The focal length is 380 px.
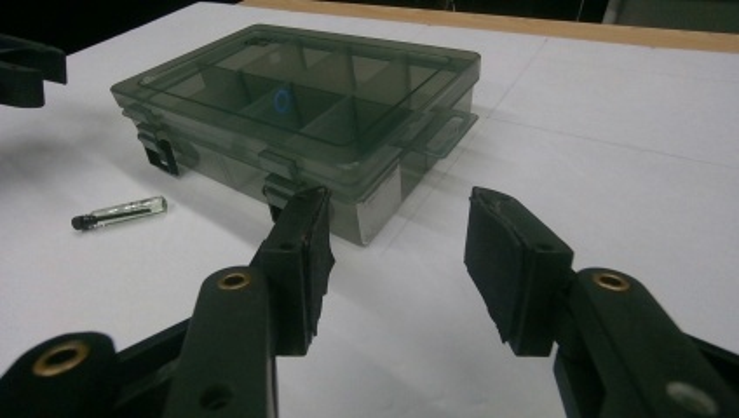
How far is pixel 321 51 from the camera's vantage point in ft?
0.912

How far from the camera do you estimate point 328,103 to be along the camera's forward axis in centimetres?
22.6

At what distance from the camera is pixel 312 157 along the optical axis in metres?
0.158

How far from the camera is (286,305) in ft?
0.249

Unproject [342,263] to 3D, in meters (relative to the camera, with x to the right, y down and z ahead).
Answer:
(-0.012, 0.026, 0.180)

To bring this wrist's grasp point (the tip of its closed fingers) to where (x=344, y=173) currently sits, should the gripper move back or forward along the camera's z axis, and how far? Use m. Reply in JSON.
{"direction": "forward", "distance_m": 0.041}

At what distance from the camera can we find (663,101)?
25.1 cm

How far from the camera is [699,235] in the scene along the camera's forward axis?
0.172 meters

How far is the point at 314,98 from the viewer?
22.9 centimetres

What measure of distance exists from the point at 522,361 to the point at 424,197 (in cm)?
9.6

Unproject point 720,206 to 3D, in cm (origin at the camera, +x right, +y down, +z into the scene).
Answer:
(17.1, -0.1, 18.2)

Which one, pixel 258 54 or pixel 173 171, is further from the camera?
pixel 258 54

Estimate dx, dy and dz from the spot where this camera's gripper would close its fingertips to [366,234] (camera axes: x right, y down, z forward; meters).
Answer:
(-0.010, 0.006, 0.070)

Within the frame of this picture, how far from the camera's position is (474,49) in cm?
34.1

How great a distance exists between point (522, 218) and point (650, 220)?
14.0 centimetres

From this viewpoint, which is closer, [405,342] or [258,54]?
[405,342]

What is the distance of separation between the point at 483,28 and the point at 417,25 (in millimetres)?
70

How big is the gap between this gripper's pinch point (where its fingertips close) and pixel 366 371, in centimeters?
6.3

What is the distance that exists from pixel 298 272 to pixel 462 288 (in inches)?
4.21

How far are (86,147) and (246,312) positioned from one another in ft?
1.001

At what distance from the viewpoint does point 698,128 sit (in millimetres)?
227

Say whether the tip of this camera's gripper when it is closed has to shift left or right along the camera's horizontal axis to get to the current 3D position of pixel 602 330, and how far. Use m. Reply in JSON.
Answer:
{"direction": "right", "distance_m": 0.028}

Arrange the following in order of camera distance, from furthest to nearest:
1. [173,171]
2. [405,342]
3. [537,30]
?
1. [537,30]
2. [173,171]
3. [405,342]

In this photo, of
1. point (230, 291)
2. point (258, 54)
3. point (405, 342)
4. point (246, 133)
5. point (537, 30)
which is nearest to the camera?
point (230, 291)

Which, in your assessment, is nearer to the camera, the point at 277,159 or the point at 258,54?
the point at 277,159

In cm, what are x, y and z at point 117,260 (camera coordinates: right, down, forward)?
(-13.2, 2.7, 19.7)

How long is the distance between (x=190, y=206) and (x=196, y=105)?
2.31 inches
